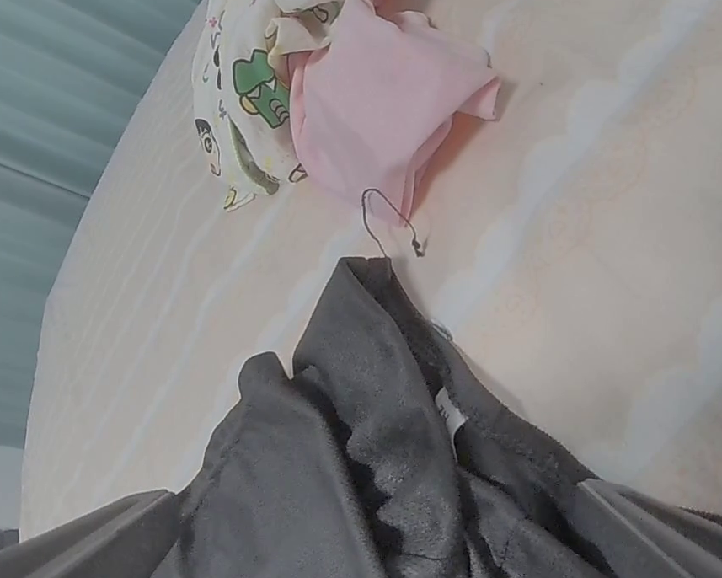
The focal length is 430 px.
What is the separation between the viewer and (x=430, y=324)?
0.528 ft

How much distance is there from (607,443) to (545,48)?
0.149 meters

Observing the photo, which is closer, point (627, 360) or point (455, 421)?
point (627, 360)

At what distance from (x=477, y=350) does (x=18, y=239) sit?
188.4 centimetres

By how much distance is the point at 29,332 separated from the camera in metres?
1.686

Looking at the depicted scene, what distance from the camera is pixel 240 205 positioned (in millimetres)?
314

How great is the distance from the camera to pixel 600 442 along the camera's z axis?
10.8cm

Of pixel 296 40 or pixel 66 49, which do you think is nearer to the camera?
pixel 296 40

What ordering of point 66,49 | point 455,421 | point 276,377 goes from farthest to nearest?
1. point 66,49
2. point 276,377
3. point 455,421

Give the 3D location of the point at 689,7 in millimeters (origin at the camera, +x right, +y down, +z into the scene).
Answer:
(117, -99, 115)

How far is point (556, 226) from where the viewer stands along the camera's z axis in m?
0.136

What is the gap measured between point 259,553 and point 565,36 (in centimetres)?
24.8

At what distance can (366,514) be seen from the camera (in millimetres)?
135

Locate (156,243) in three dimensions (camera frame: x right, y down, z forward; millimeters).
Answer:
(-223, -49, 450)

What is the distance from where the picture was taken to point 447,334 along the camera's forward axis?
0.156m

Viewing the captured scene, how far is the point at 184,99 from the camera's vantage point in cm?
59.5

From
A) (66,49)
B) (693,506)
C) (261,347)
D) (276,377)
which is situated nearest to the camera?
(693,506)

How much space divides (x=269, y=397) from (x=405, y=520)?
82 millimetres

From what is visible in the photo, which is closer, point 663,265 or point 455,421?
point 663,265

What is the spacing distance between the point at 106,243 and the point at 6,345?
5.096 ft

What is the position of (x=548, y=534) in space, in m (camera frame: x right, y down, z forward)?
(0.050, 0.066, 0.103)

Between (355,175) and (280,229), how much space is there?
0.088m

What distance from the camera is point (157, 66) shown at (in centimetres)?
128.6
